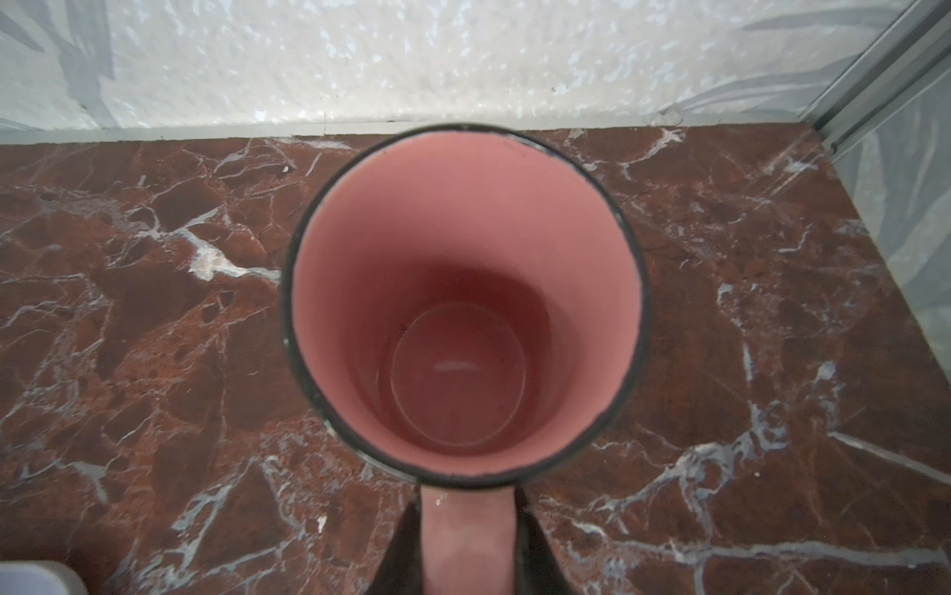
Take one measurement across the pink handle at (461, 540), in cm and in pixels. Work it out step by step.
Real size ≈ 1.8 cm
Edges: (421, 540), (514, 540)
Size in pixels = 514 − 421 = 93 px
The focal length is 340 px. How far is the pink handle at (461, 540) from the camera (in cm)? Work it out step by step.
Depth = focal length × real size ÷ size in pixels = 340 × 1.8 ÷ 93 = 6.6 cm
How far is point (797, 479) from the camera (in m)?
0.169
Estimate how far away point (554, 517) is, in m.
0.164
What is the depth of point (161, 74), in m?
0.252
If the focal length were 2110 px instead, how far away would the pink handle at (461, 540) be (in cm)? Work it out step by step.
Depth = focal length × real size ÷ size in pixels = 2110 × 1.8 ÷ 93 = 40.8 cm
